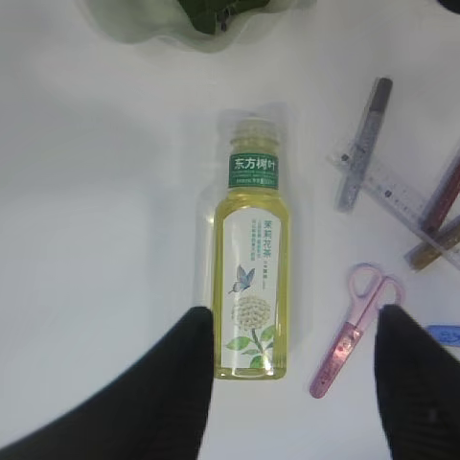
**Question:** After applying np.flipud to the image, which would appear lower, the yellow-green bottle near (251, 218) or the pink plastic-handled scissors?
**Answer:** the yellow-green bottle

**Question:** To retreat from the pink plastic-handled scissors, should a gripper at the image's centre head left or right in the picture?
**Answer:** left

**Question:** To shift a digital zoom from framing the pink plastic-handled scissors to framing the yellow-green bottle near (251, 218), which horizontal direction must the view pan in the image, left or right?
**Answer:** left

